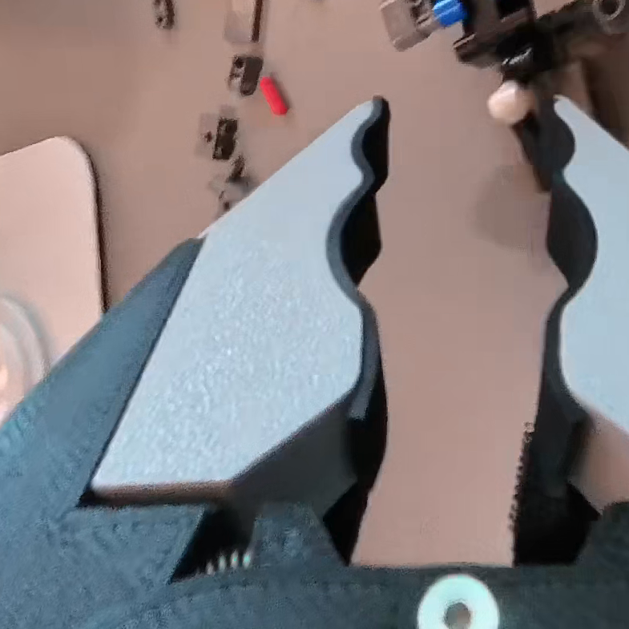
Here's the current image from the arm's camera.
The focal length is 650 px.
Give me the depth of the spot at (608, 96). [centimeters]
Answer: It's about 14.2 centimeters away.
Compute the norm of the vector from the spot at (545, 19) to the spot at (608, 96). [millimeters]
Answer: 25 millimeters or so.
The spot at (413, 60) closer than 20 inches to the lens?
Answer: Yep.
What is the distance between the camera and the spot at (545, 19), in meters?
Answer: It's roughly 0.138 meters from the lens.
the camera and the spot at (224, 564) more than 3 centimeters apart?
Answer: Yep.
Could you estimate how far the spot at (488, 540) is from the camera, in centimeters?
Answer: The spot at (488, 540) sits about 19.7 centimeters away.
